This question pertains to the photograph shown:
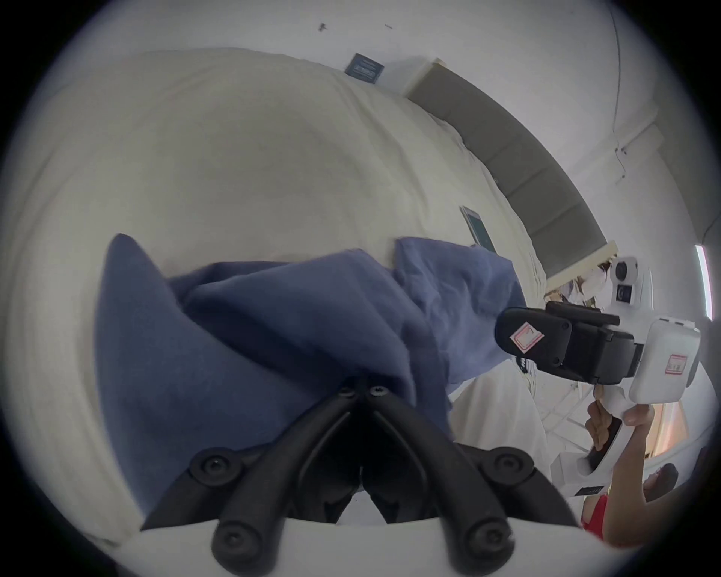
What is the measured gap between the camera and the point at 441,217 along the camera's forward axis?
0.33 m

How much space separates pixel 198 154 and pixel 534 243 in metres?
0.88

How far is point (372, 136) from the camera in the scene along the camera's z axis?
0.32 meters

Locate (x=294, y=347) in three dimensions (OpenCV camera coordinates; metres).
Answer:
(-0.038, 0.033, 0.117)

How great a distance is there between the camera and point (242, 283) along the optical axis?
0.11 metres

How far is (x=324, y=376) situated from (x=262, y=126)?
282 mm

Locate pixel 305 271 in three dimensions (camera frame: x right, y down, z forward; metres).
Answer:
(-0.034, -0.011, 0.128)

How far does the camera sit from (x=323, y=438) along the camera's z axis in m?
0.06

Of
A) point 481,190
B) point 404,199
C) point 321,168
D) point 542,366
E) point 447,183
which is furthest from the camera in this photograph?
point 481,190

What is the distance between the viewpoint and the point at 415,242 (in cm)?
22.4

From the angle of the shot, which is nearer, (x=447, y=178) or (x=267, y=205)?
(x=267, y=205)

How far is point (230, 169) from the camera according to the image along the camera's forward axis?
15.3 cm

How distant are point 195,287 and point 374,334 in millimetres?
116

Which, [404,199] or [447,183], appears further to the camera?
[447,183]

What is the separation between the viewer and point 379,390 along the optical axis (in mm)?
87

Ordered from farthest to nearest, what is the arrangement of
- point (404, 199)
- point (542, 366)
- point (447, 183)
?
point (447, 183)
point (404, 199)
point (542, 366)

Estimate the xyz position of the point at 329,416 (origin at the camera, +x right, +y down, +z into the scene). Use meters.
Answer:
(-0.012, 0.048, 0.072)

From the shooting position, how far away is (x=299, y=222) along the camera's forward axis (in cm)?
17.4

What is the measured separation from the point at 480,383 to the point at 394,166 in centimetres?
36.8

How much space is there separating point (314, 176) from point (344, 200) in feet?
0.14

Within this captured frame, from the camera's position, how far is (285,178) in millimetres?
183

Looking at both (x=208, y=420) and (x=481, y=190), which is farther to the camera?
(x=481, y=190)

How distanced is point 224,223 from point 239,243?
0.84 inches
